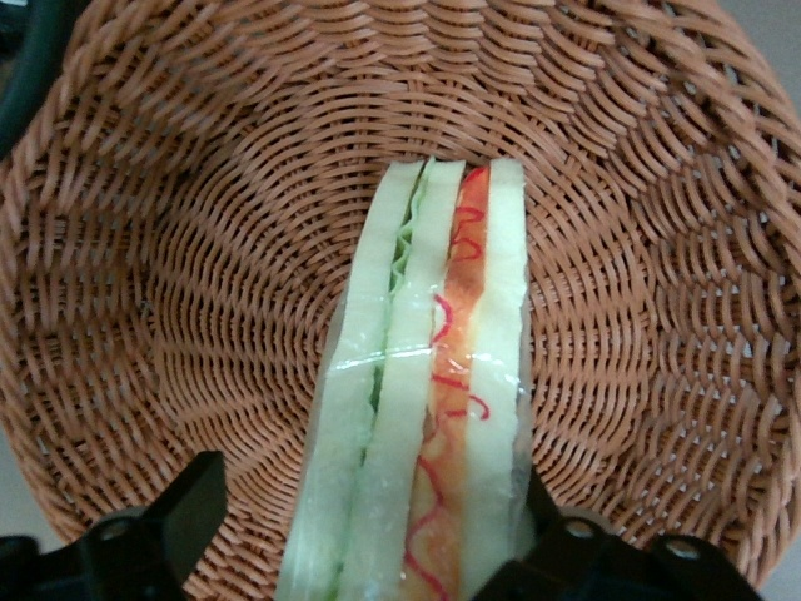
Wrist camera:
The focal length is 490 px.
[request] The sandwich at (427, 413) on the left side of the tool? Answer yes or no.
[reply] no
